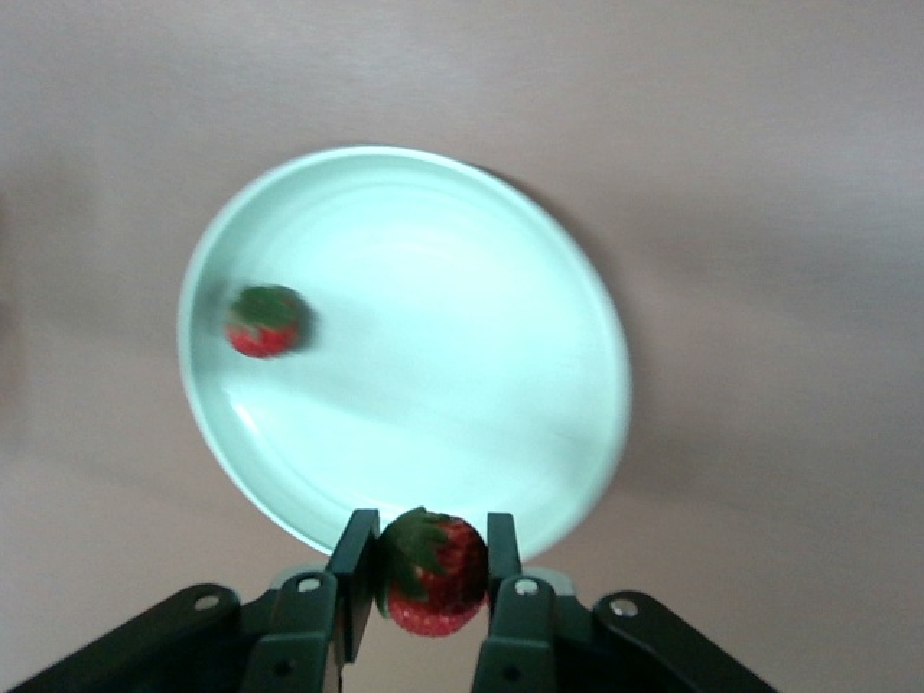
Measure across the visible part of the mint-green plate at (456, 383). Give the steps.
Real span ≈ 20.2 cm
Edges: (179, 344), (627, 357)
Span in the image = √((627 - 179)² + (357 - 344)²) = 448 px
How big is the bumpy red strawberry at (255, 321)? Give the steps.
Real span ≈ 3.3 cm
Edges: (225, 321), (301, 321)
Span in the image = 301 - 225 = 76 px
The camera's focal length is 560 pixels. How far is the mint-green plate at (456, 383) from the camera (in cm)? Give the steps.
Distance = focal length · real span / span in the image = 560 · 20.2 / 448 = 25.2 cm
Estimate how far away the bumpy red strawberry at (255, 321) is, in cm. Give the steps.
Distance = focal length · real span / span in the image = 560 · 3.3 / 76 = 24.3 cm
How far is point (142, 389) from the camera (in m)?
0.31
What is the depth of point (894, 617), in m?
0.26
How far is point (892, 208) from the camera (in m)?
0.21
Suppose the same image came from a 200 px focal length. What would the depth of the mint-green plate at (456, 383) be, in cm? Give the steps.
Distance = focal length · real span / span in the image = 200 · 20.2 / 448 = 9.0 cm
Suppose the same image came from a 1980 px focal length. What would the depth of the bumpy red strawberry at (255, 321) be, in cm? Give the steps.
Distance = focal length · real span / span in the image = 1980 · 3.3 / 76 = 86.0 cm
